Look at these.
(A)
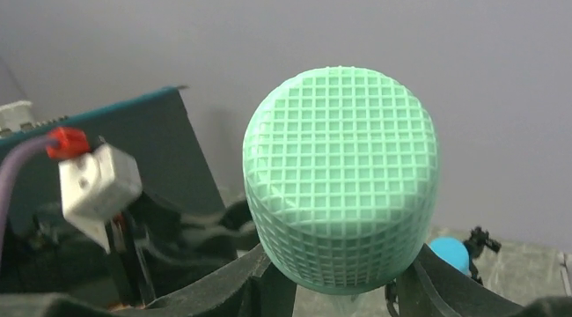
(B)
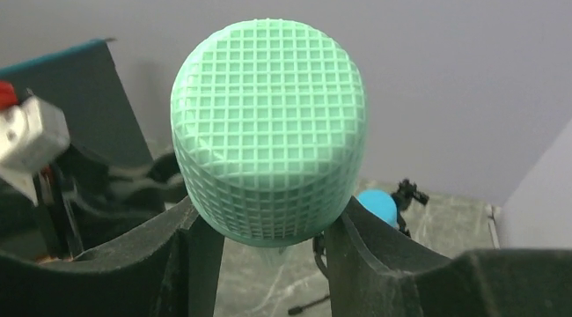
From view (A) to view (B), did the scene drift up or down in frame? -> up
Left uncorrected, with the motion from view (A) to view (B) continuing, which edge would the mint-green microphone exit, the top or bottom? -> top
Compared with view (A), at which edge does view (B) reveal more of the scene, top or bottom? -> bottom
